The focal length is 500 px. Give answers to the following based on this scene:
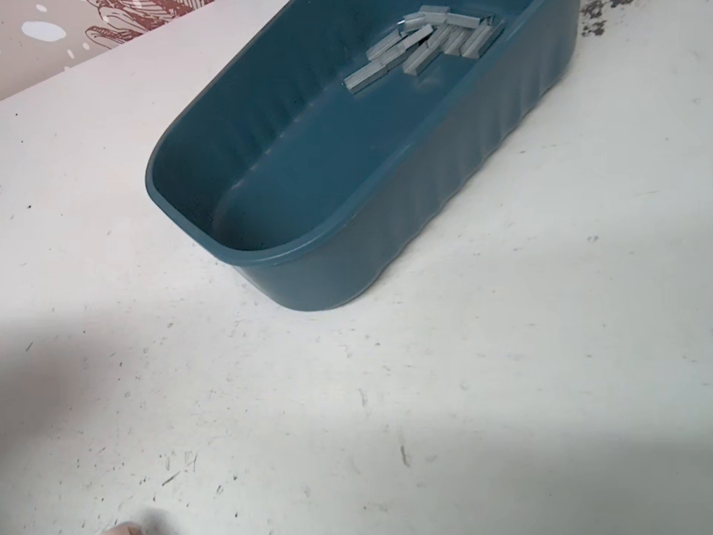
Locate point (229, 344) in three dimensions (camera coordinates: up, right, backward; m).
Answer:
(-0.042, -0.074, -0.280)

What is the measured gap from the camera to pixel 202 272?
322 mm

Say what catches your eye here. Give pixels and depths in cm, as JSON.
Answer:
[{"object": "blue tray", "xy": [416, 217], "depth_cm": 26.1}]

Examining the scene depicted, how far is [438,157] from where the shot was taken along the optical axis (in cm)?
24.6

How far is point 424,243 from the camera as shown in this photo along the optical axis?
277 mm

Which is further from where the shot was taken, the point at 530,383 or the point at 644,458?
the point at 530,383

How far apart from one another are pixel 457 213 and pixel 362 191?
0.268ft

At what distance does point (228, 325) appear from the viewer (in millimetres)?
287

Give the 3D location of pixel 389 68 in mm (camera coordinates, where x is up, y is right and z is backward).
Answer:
(127, 18, -366)

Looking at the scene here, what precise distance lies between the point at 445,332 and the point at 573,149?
0.365ft

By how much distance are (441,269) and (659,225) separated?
0.088 metres

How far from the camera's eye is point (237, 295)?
11.76 inches

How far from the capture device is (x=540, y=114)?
30.3cm

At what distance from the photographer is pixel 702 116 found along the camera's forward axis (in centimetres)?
26.9

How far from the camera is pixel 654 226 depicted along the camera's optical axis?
9.65 inches

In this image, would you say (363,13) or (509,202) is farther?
(363,13)

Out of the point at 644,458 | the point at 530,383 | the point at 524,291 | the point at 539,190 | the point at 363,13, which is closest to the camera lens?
the point at 644,458

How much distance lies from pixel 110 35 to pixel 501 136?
57.2 centimetres
